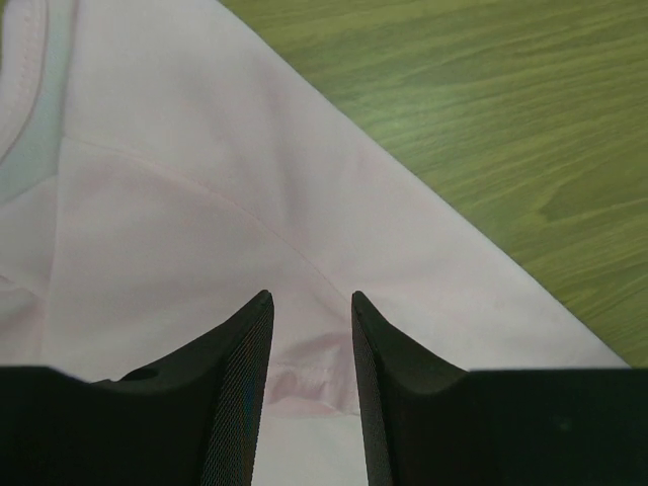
The ribbed neckband sits 154 mm from the camera.
From the hand's current position, the ribbed neckband is to the left.
The cloth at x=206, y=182 lies ahead of the gripper tips, along the gripper axis, by 63 mm.
With the gripper as reference, the cloth sits to the left.
